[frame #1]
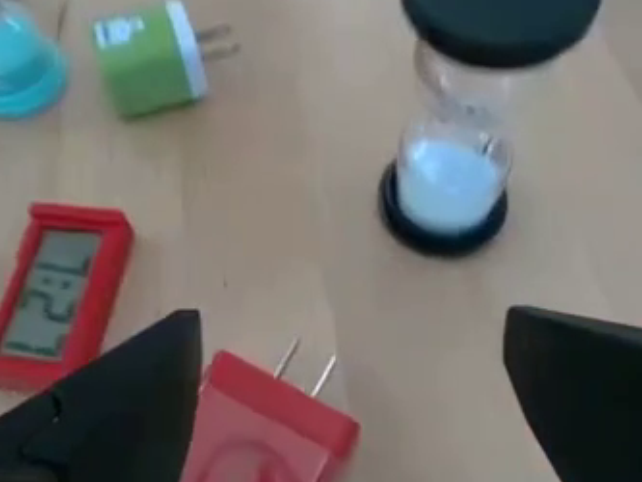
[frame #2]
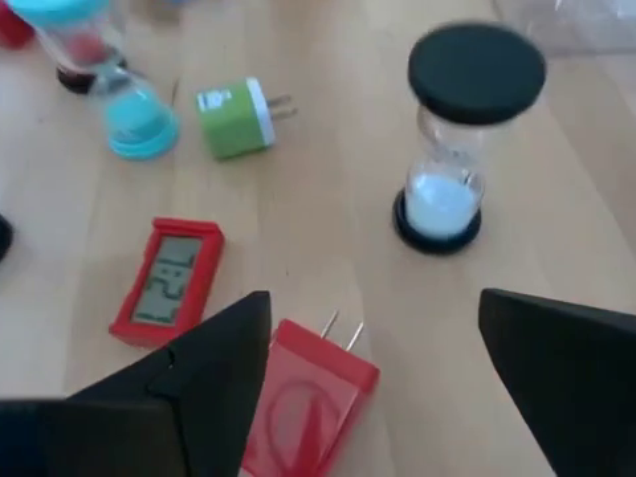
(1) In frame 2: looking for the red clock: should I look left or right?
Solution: Left
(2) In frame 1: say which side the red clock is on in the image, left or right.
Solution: Left
